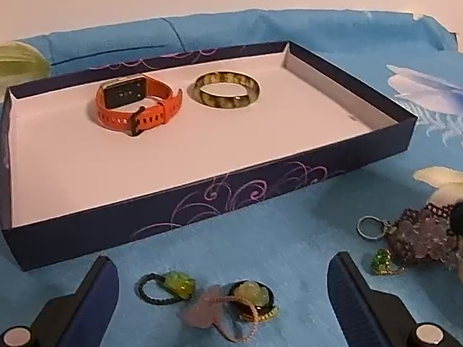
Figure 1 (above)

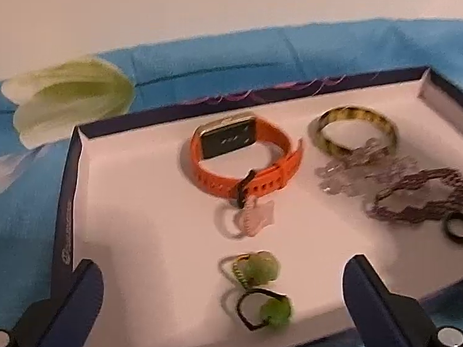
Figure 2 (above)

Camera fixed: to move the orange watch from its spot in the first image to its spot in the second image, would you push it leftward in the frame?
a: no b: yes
a
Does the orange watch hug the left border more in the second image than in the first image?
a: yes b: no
b
